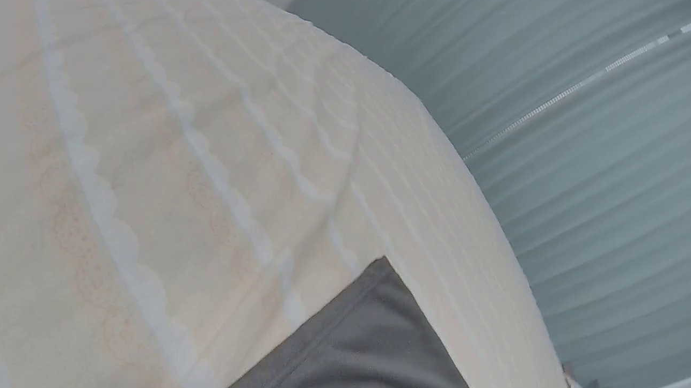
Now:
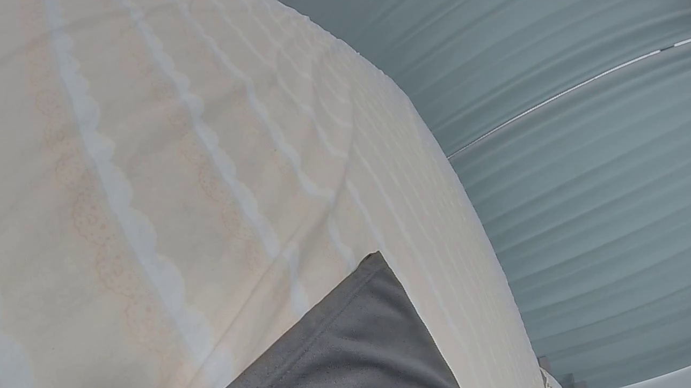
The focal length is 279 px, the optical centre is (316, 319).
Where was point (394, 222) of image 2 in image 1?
[403, 226]
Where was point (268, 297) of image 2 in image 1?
[258, 308]
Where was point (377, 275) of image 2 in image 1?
[382, 282]
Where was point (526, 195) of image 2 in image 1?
[544, 195]
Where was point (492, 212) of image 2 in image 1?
[510, 214]
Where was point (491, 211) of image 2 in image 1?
[509, 214]
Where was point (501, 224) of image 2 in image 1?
[517, 227]
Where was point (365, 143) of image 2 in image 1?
[372, 145]
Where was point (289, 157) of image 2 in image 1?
[286, 161]
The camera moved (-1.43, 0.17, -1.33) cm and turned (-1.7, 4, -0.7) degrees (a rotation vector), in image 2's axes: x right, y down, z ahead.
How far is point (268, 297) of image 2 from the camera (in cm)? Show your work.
Same point in image 1: (258, 308)
Lens distortion: small
Without the rotation = (258, 308) rotated by (1.7, -4, 0.7) degrees = (237, 299)
Shift in x = 237 − 268 = -31 px
Pixels from centre = 237 − 316 = -79 px
Depth = (focal length × move right − pixels from centre × move ahead) ÷ shift = (279 × (-1.43) − (-79) × (-1.33)) ÷ (-31) = (-398.97 − 105.07) ÷ (-31) = -504.04 ÷ (-31) = 16.3 cm
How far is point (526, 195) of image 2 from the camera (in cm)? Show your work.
Same point in image 1: (544, 195)
Lens distortion: too large to triangulate
Depth ≈ 118.3 cm
